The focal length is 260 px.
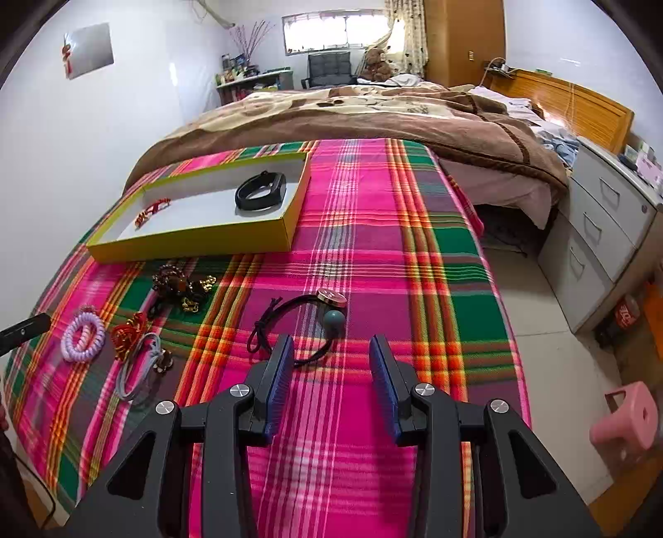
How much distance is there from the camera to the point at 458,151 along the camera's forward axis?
1.973 ft

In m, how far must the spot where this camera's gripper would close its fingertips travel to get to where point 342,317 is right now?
0.026

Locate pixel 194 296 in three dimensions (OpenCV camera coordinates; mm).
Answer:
(-101, 14, 172)

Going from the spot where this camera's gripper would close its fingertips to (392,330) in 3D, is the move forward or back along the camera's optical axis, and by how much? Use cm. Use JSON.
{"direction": "forward", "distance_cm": 2.3}

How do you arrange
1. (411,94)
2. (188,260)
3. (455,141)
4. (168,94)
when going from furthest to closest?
(168,94)
(411,94)
(455,141)
(188,260)

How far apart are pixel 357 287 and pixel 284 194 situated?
0.154m

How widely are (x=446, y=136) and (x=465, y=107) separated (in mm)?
585

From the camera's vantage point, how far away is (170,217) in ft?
0.911

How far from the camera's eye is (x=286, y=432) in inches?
4.49

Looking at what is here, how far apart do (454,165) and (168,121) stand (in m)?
2.116

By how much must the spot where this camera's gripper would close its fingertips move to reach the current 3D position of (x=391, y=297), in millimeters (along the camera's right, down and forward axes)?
(41, -23, 39)

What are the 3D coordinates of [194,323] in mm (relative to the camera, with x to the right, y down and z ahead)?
(-99, 33, 166)

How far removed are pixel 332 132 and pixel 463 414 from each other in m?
0.772

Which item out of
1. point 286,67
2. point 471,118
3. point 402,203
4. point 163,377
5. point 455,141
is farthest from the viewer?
point 286,67

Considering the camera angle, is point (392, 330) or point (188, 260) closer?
point (392, 330)

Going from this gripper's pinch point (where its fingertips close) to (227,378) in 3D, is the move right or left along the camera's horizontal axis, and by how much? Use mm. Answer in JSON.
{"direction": "left", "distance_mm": 63}

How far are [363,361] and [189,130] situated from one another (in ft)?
3.542

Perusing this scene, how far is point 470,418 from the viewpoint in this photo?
0.217 ft

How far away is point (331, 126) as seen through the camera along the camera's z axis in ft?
2.251

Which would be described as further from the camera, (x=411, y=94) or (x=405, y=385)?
(x=411, y=94)

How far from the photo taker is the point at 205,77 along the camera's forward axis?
1.743m

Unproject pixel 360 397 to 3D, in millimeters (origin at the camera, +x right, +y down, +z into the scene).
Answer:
(17, 64, 125)

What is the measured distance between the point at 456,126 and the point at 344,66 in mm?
2199

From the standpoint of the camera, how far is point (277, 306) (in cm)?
17.2

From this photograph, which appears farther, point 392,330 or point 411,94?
point 411,94

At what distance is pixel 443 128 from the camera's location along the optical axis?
64.1cm

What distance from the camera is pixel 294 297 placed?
0.579 ft
